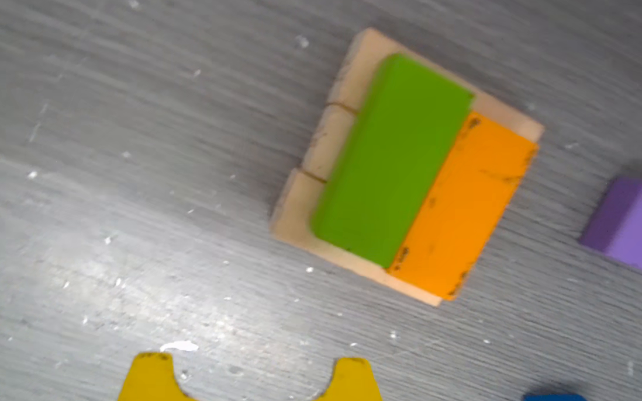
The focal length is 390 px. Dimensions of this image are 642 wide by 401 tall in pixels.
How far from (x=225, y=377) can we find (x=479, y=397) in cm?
12.4

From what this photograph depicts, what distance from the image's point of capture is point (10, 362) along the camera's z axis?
0.148m

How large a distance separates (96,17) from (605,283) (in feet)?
0.778

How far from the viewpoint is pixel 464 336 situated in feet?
0.620

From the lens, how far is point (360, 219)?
0.137 m

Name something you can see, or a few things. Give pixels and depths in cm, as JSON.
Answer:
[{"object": "green brick", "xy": [390, 159], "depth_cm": 13.6}, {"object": "purple cube", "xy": [641, 223], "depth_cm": 17.7}]

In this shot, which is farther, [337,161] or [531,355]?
[531,355]

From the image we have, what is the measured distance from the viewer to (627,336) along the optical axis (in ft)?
0.678

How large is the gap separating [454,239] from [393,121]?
1.77 inches

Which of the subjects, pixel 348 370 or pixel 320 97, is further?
pixel 320 97

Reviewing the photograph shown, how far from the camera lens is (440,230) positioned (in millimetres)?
144

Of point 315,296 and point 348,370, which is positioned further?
point 315,296

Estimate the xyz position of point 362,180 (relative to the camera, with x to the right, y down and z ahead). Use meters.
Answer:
(0.012, -0.006, 0.135)

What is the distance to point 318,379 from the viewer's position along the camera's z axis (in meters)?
0.178

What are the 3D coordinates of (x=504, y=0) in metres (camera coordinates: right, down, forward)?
(0.065, -0.068, 0.163)

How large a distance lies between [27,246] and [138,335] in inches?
2.22

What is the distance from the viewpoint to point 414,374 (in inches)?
7.39

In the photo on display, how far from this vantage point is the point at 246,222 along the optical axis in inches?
6.22
